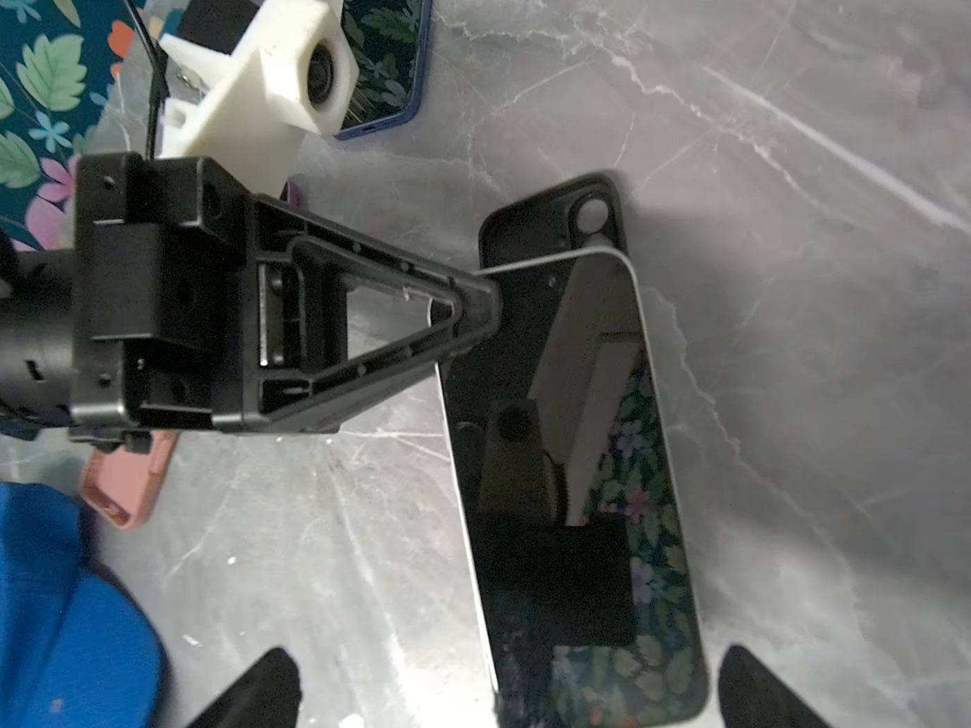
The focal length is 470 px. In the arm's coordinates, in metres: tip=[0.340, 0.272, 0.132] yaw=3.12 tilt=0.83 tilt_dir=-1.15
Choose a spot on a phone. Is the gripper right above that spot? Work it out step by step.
Phone: pixel (632, 674)
Going straight down, the gripper lands at: (606, 605)
Error right in the image ≈ 0.007 m
Error up in the image ≈ -0.023 m
Image right, in the arm's axes = (cos(yaw), sin(yaw)) = (cos(3.12), sin(3.12)) = (-1.000, 0.022)
Image up, in the arm's axes = (-sin(yaw), cos(yaw)) = (-0.022, -1.000)
Move = error right × image right + error up × image up = 0.007 × (-1.000, 0.022) + (-0.023) × (-0.022, -1.000) = (-0.006, 0.023) m
Goal = tip + move = (0.340, 0.272) + (-0.006, 0.023) = (0.334, 0.295) m
Distance to move = √((-0.006)² + 0.023²) = 0.024 m
Lined up (within 0.02 m)? 0.024 ≥ 0.02, so no
